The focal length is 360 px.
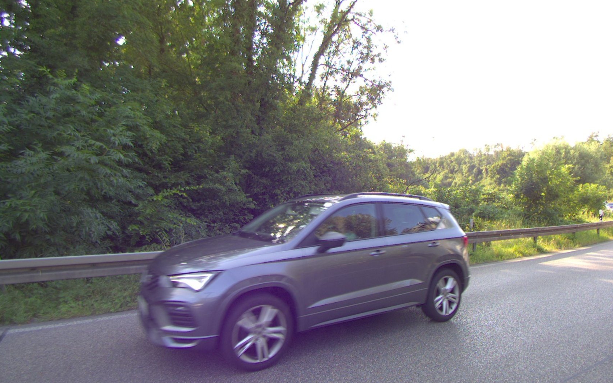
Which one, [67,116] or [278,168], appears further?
[278,168]

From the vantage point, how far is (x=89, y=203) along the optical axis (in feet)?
25.4

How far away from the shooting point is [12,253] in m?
5.44

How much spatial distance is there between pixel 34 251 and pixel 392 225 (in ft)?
17.8

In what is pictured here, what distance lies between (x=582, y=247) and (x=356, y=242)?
12.4m

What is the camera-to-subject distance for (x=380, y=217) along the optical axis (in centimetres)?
428

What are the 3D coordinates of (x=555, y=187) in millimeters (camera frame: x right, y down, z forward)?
(12877, -187, 17988)

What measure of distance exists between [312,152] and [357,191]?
342 centimetres

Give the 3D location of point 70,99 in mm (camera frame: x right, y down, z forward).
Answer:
(-5665, -2122, 8853)

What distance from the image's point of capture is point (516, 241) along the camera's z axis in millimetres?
11649

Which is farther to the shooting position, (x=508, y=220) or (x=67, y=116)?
(x=508, y=220)

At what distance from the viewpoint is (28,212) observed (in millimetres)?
5437

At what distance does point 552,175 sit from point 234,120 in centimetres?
1662

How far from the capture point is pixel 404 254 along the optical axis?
4.09 meters

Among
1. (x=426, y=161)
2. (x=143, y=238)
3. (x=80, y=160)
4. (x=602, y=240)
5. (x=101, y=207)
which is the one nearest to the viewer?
(x=80, y=160)

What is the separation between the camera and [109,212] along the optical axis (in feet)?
26.8

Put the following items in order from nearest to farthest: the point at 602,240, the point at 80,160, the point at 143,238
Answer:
the point at 80,160 < the point at 143,238 < the point at 602,240

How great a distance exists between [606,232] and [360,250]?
21.3 metres

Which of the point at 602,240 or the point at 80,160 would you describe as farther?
the point at 602,240

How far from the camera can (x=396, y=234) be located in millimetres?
3873

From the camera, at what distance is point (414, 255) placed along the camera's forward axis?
166 inches

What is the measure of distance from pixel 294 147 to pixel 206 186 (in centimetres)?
483

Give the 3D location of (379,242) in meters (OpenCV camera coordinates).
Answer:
(0.82, 0.55, 3.94)
